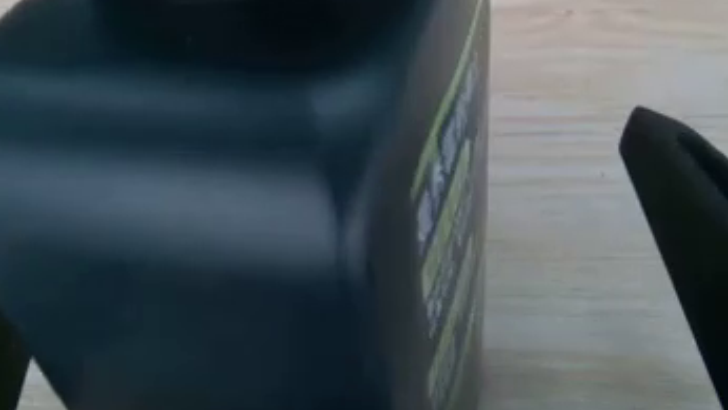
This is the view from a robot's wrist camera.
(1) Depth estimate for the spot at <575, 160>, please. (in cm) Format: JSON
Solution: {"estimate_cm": 17.6}
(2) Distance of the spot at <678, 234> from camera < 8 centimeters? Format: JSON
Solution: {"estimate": false}
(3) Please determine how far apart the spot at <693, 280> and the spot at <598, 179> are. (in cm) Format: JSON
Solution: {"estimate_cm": 7.1}
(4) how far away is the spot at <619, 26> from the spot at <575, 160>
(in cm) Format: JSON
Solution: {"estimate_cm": 6.6}
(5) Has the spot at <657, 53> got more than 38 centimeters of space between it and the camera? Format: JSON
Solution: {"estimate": false}
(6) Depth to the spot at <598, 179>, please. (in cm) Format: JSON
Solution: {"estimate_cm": 17.1}
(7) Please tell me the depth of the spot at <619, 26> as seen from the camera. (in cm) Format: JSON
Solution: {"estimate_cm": 21.7}
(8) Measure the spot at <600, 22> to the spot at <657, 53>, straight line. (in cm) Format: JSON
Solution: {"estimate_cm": 2.3}
